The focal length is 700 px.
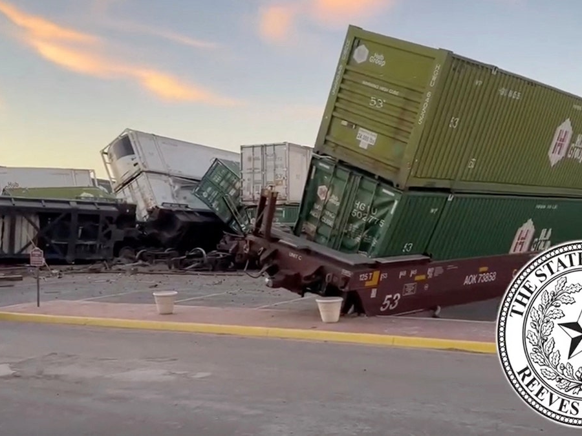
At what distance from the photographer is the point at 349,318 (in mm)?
12158

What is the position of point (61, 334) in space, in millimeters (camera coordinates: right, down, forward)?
(-3755, 1907, 11592)

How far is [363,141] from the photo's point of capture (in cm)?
1236

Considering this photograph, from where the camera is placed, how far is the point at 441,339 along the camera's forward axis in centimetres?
999

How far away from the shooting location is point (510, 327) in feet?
14.4

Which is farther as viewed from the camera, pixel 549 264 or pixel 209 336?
pixel 209 336

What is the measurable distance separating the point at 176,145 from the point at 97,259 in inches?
230

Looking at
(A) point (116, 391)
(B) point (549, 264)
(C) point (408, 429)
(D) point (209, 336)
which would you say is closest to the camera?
(B) point (549, 264)

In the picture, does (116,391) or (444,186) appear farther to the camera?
(444,186)

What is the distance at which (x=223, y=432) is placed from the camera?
5.79 m

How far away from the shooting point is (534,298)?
4.29 metres

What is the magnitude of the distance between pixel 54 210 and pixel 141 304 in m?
14.1

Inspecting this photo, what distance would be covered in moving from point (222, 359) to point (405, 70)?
230 inches

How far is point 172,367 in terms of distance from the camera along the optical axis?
859cm

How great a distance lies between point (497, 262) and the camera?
1407cm

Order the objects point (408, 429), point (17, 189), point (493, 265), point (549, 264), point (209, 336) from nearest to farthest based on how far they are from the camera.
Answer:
point (549, 264) → point (408, 429) → point (209, 336) → point (493, 265) → point (17, 189)

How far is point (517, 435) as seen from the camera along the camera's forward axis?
18.5 ft

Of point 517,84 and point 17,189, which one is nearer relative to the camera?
point 517,84

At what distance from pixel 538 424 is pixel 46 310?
35.2 ft

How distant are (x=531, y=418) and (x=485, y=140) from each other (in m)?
7.50

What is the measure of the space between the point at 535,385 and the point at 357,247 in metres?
7.76

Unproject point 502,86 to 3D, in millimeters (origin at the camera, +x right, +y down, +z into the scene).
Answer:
(3840, -2392, 12699)

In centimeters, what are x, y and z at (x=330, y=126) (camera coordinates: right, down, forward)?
(73, -168, 1288)
